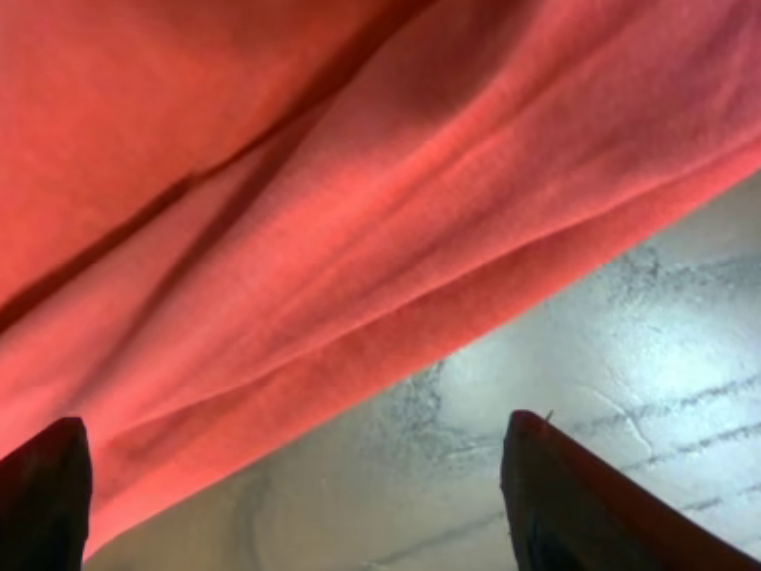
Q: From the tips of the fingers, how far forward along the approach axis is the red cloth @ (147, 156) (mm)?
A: 93 mm
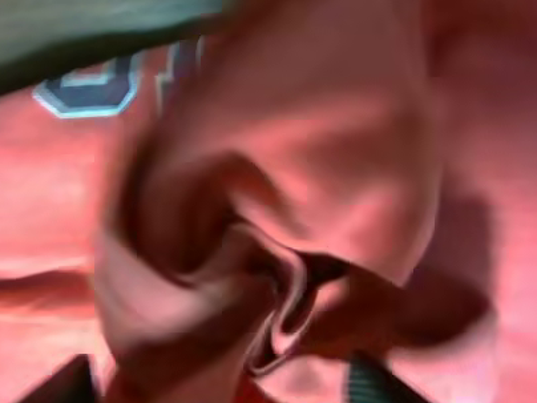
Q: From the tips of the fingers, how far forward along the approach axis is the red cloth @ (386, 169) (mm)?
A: 34 mm
